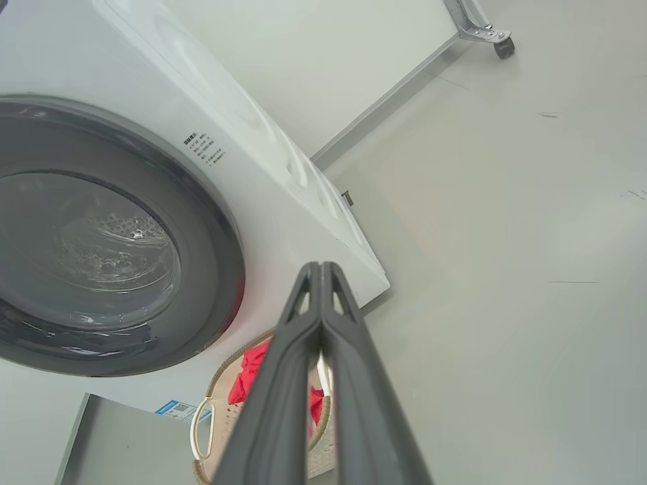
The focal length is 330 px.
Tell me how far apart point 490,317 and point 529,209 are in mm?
210

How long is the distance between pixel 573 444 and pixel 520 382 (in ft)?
0.284

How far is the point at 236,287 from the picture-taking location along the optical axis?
487mm

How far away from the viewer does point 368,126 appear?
1174 millimetres

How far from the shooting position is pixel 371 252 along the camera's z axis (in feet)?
2.379

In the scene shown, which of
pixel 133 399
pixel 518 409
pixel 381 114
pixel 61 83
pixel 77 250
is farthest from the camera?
pixel 381 114

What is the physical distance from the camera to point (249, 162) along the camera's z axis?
437 millimetres

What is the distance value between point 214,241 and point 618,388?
51.5 centimetres

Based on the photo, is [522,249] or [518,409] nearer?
[518,409]

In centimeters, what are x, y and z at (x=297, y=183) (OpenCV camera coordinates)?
(-4.4, -9.7, 55.6)

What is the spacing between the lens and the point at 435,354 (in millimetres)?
522

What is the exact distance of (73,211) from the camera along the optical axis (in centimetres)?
44.1

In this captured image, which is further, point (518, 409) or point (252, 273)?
point (252, 273)

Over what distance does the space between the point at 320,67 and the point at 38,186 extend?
2.610 feet

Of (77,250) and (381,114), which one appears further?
(381,114)

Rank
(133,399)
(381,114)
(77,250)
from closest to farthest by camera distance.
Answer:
(77,250), (133,399), (381,114)

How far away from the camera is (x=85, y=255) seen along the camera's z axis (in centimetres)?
49.8

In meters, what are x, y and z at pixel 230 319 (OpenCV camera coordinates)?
(-0.151, 0.125, 0.521)

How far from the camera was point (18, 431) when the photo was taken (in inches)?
35.81

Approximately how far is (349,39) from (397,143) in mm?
310

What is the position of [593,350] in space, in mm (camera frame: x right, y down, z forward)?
(331, 132, 399)

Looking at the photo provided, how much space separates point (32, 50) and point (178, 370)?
0.531 metres

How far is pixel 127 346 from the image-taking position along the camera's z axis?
0.535 meters
